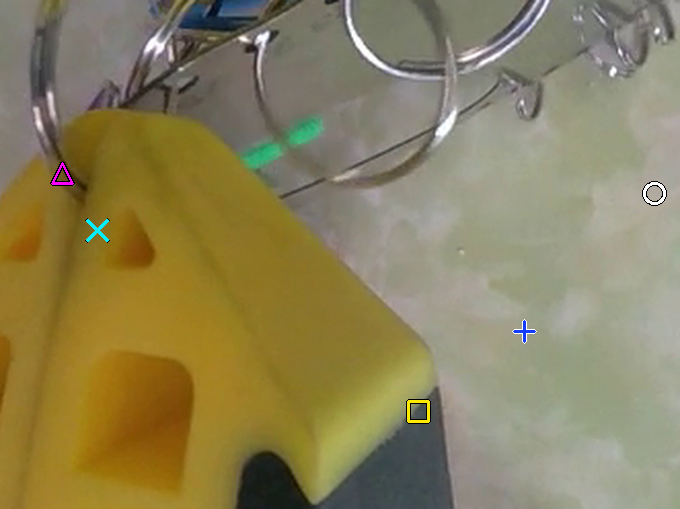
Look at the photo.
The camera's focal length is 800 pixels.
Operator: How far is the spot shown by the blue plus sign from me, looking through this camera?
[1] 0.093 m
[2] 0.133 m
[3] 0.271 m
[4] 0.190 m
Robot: 3
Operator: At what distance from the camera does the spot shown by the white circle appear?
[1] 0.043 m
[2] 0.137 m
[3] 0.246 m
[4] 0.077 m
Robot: 3
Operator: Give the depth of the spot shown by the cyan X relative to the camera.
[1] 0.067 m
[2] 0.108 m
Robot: 1
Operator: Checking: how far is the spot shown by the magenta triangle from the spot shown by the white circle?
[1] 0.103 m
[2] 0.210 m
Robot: 2
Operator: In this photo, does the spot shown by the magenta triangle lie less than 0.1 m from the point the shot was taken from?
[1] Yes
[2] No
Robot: 1
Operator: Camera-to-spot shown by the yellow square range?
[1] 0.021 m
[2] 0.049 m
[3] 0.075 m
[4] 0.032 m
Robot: 3
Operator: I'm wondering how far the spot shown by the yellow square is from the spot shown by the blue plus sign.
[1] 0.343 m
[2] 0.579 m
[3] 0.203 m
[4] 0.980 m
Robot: 3
